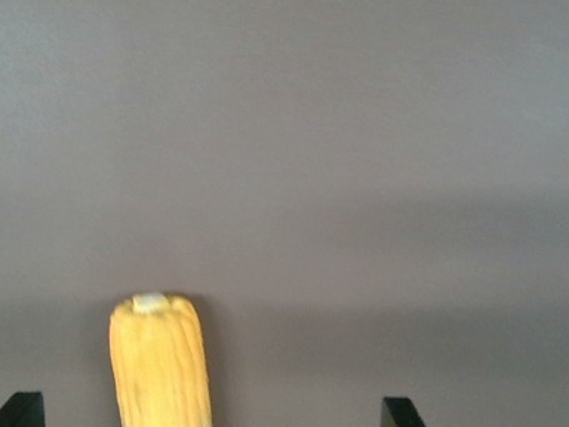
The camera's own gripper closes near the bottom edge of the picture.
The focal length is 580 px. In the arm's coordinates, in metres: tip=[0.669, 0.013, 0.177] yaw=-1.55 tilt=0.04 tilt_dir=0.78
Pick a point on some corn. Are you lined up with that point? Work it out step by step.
Corn: pixel (165, 421)
Where the gripper would land: (242, 274)
Error right in the image ≈ -0.041 m
Error up in the image ≈ -0.071 m
Image right, in the arm's axes = (cos(yaw), sin(yaw)) = (cos(-1.55), sin(-1.55)) = (0.021, -1.000)
Image up, in the arm's axes = (-sin(yaw), cos(yaw)) = (1.000, 0.021)
Move = error right × image right + error up × image up = -0.041 × (0.021, -1.000) + (-0.071) × (1.000, 0.021) = (-0.072, 0.040) m
Goal = tip + move = (0.669, 0.013) + (-0.072, 0.040) = (0.597, 0.053) m
Length of the move = √((-0.072)² + 0.040²) = 0.082 m
Lined up (within 0.02 m)? 0.082 ≥ 0.02, so no
